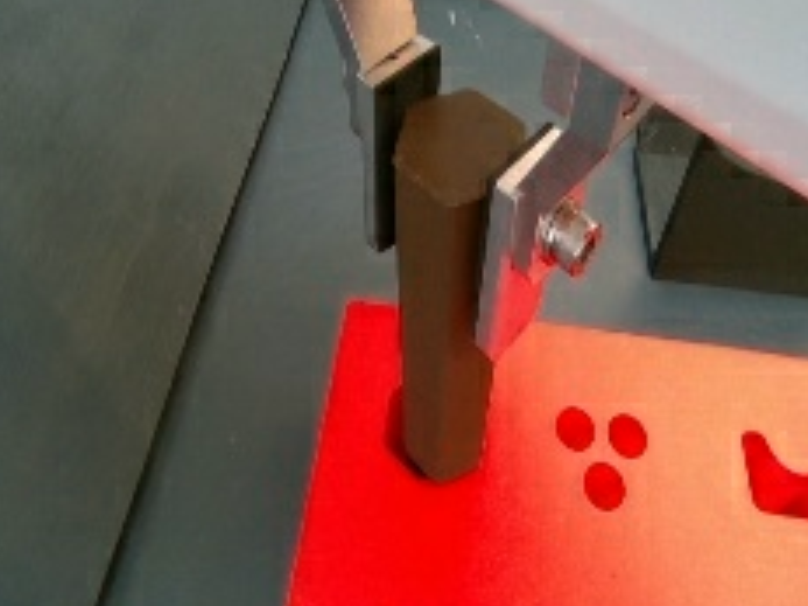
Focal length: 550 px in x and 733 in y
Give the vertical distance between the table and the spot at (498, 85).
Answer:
~0.0 cm
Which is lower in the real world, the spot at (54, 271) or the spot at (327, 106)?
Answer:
The spot at (327, 106)
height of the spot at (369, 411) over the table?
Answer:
~4.8 cm
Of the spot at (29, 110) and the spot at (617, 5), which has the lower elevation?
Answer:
The spot at (29, 110)
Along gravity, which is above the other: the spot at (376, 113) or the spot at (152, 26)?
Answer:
The spot at (376, 113)
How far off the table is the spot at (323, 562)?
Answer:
~4.9 cm
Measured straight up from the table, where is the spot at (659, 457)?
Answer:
~4.9 cm
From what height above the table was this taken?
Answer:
~23.1 cm
